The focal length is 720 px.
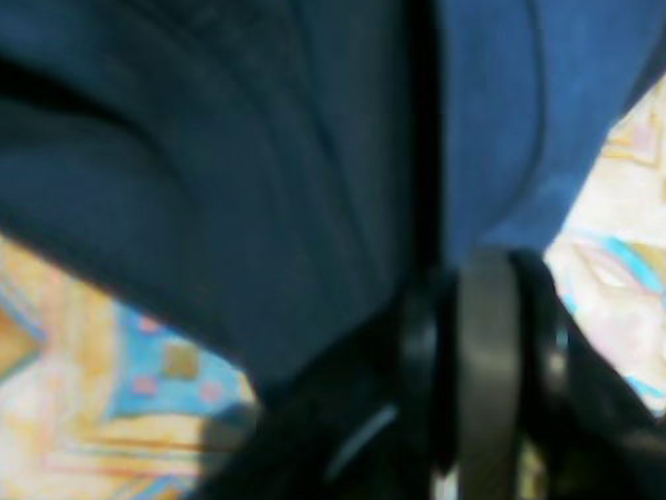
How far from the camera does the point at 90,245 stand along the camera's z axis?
0.498ft

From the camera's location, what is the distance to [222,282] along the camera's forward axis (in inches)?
6.01

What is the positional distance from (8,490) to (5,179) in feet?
0.200

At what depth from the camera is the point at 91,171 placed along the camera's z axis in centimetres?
15.3

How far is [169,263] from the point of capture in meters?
0.152

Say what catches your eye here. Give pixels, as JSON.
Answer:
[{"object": "t-shirt", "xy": [175, 97]}]

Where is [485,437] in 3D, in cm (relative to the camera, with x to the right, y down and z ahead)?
(2.0, 2.4, 8.9)

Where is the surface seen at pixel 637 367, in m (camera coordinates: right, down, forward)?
(0.078, 0.030, 0.172)

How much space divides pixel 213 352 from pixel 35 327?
3.5 centimetres

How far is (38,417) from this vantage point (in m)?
0.156

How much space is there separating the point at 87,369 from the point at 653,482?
0.123m

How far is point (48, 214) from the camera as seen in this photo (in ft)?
0.498

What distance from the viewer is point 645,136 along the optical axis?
0.584 ft

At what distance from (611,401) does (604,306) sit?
0.100 m

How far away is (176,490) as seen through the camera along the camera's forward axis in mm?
157
